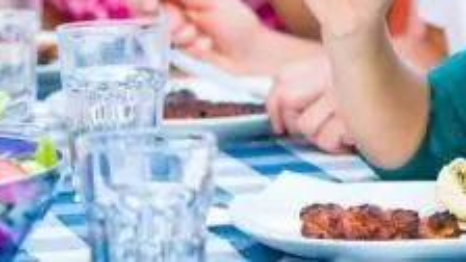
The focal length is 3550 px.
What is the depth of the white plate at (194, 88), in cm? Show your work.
Endpoints: (46, 97), (272, 127)
Real span ≈ 15.7 cm
Span in the image = √((272 - 46)² + (127 - 97)²) = 228 px
Distance = focal length × real span / span in the image = 3550 × 15.7 / 228 = 244.5 cm
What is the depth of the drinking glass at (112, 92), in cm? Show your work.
Endpoints: (74, 23), (75, 164)
Real span ≈ 9.0 cm
Span in the image = √((75 - 74)² + (164 - 23)²) = 141 px
Distance = focal length × real span / span in the image = 3550 × 9.0 / 141 = 226.6 cm
